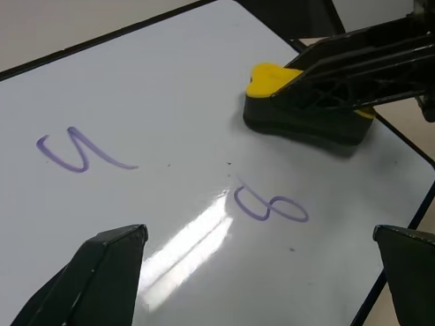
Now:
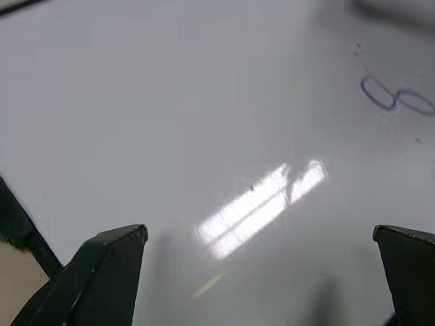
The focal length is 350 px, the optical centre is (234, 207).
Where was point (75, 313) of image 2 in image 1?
on the gripper
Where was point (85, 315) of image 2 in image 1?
on the gripper
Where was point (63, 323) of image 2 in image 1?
on the gripper
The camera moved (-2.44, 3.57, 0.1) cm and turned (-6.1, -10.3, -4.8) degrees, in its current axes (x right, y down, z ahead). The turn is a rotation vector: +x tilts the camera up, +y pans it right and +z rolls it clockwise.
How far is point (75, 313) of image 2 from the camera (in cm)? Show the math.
In image 1: it moves with the camera, so can't triangulate
Estimated depth ~ 6.0 cm
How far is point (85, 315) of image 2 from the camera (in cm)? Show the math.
In image 1: it moves with the camera, so can't triangulate
Estimated depth ~ 6.2 cm
